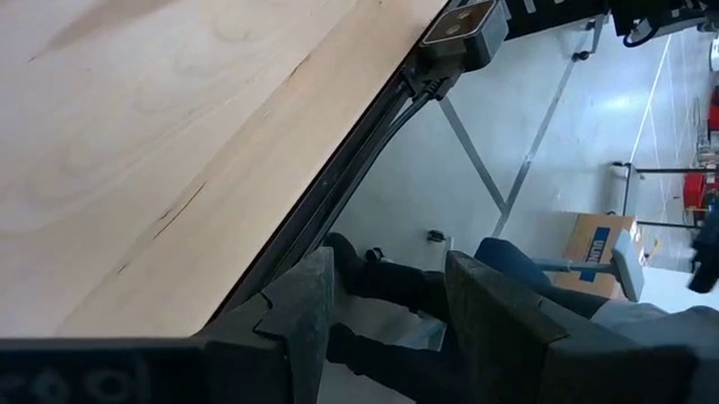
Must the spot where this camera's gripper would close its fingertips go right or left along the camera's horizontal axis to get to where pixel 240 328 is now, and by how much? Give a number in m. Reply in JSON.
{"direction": "left", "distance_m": 0.031}

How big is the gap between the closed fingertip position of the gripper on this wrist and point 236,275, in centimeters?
11.1

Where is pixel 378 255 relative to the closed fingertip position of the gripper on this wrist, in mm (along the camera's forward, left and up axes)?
(1289, -52, -174)

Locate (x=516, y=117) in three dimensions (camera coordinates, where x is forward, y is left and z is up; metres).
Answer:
(2.150, -0.915, 0.522)

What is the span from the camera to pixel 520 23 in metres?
0.643

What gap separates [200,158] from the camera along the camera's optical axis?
174 millimetres

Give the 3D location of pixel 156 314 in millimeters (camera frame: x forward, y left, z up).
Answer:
(165, 94, -50)

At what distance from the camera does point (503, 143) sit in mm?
2065

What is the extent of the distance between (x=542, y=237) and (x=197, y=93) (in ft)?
8.696

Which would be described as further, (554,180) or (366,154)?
(554,180)

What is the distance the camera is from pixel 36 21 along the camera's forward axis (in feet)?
0.437

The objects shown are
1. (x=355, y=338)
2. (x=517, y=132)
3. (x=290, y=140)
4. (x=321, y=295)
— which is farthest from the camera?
(x=517, y=132)

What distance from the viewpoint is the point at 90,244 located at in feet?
0.482

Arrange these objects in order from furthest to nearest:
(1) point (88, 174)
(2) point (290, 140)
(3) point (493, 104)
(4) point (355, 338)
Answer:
(3) point (493, 104) → (4) point (355, 338) → (2) point (290, 140) → (1) point (88, 174)

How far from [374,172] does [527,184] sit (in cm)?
132.0

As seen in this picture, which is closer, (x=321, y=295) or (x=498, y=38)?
(x=321, y=295)

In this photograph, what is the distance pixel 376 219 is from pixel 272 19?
49.70 inches

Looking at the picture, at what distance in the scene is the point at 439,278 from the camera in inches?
44.45

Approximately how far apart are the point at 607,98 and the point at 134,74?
12.698 ft

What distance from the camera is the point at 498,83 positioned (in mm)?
2000

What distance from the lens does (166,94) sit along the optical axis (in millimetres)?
163

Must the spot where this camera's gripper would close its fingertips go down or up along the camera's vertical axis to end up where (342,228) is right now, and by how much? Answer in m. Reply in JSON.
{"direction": "down", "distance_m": 0.066}

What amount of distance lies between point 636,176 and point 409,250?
10.395 ft

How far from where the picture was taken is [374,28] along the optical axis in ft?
0.797

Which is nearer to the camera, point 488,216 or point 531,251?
point 488,216

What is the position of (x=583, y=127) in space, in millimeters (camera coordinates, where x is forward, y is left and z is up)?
(2863, -1759, 617)

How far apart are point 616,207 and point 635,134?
0.917 metres
